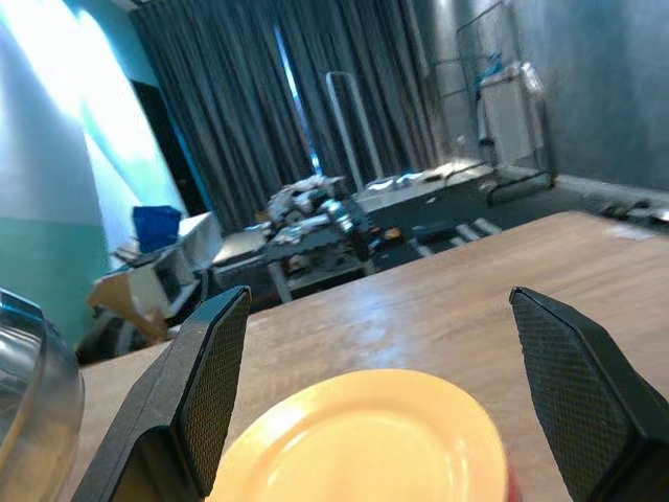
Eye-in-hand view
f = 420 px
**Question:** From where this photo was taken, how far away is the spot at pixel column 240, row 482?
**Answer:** 0.281 m

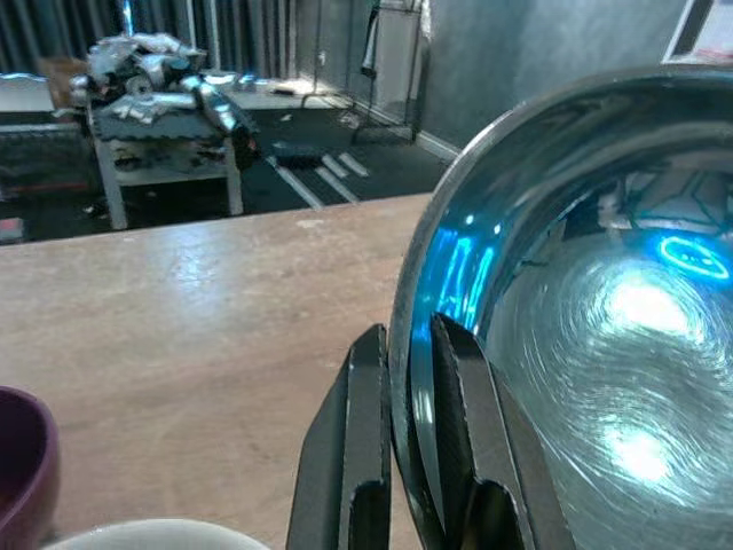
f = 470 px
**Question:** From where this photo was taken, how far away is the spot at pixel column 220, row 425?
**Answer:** 0.267 m

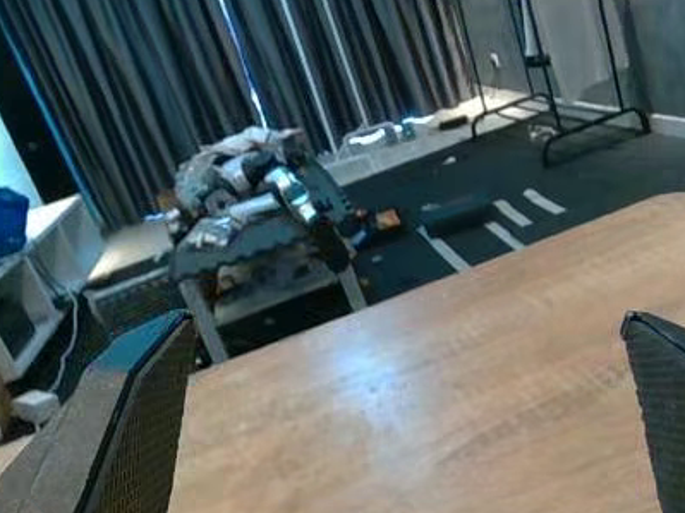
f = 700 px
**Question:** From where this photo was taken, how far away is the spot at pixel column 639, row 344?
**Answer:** 0.104 m

